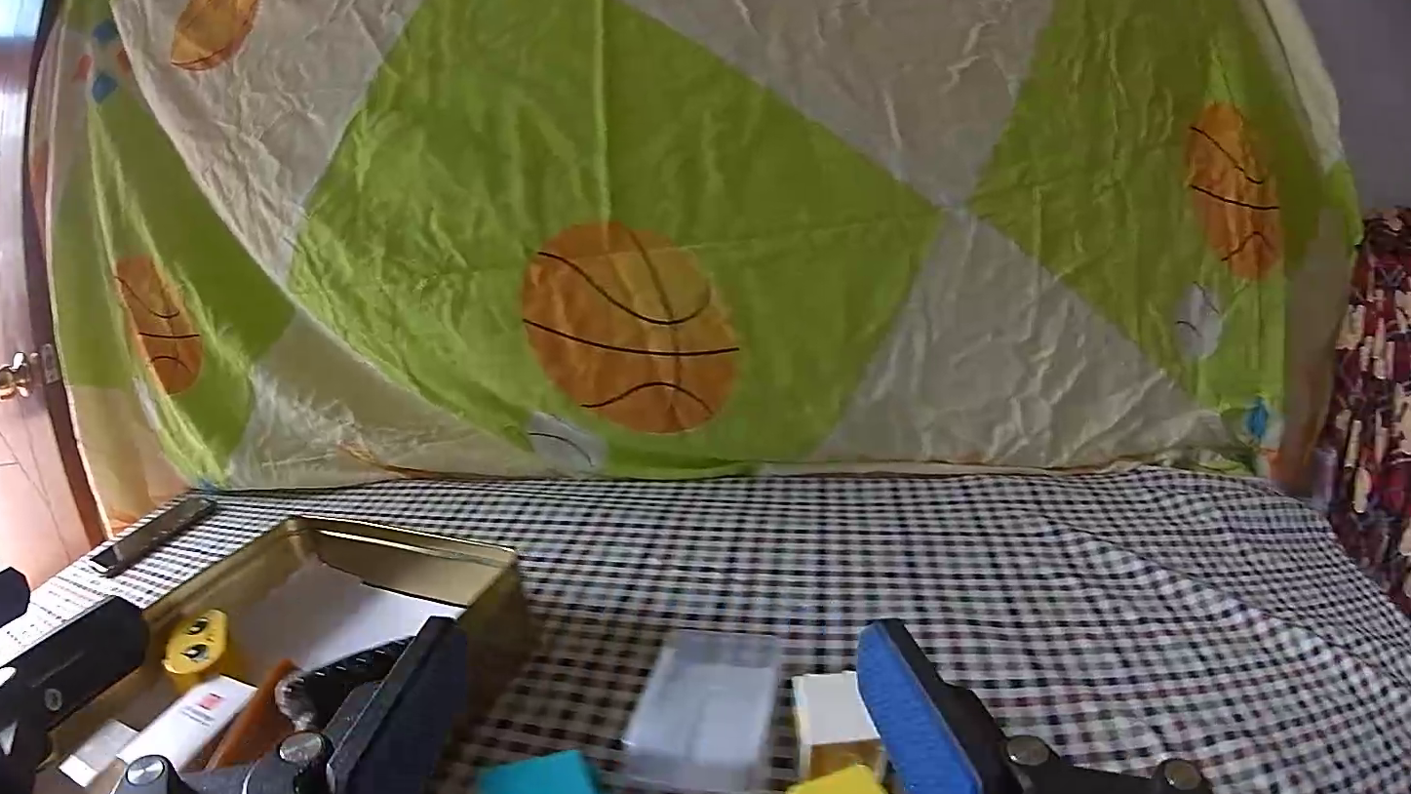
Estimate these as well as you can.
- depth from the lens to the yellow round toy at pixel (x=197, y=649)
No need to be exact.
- 232 mm
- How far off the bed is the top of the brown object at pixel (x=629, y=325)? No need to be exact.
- 192 mm
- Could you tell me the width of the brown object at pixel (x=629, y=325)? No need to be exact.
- 138 mm
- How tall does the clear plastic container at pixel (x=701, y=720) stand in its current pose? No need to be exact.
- 22 mm
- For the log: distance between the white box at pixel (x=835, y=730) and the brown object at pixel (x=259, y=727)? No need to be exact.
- 232 mm
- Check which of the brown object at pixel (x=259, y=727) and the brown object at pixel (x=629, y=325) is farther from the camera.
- the brown object at pixel (x=629, y=325)
